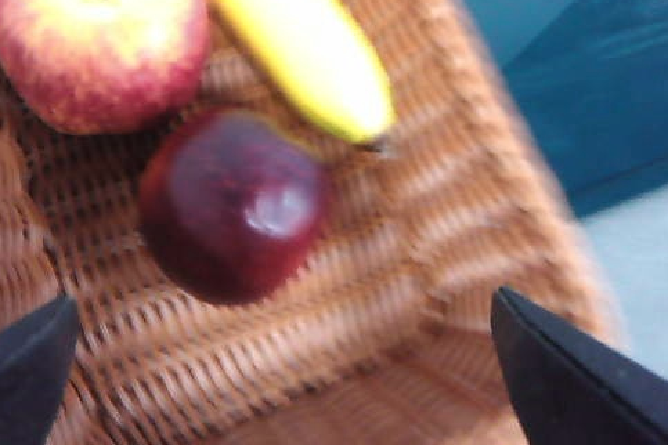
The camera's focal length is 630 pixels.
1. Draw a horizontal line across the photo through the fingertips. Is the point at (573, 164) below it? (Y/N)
N
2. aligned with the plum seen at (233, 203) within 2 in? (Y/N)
Y
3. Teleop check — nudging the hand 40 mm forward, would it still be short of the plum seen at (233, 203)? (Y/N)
Y
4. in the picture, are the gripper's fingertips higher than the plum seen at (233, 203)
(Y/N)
N
